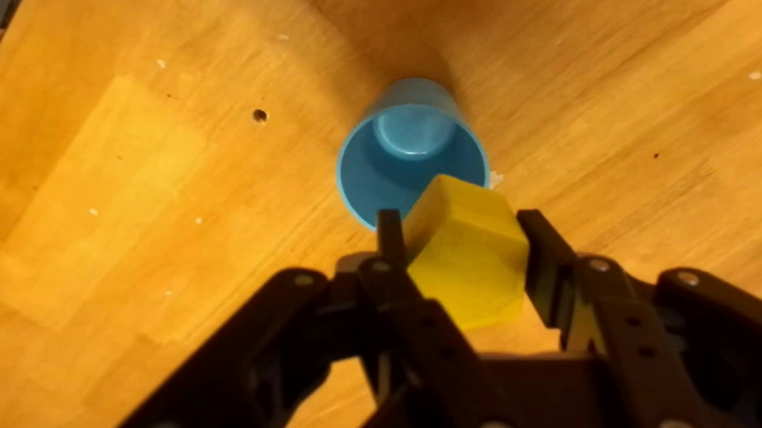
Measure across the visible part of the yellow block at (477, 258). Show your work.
Actual span: about 4.6 cm
Edge pixels: (416, 203), (521, 298)
Span in the image = sqrt((521 - 416)^2 + (298 - 203)^2) = 142 px
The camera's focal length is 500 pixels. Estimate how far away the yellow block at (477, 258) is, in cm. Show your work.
Distance = focal length * actual span / span in the image = 500 * 4.6 / 142 = 16.2 cm
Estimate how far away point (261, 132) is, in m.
0.34
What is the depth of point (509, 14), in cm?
28.8
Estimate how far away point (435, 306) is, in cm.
10.1
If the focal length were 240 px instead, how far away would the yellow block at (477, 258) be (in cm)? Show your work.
Distance = focal length * actual span / span in the image = 240 * 4.6 / 142 = 7.8 cm
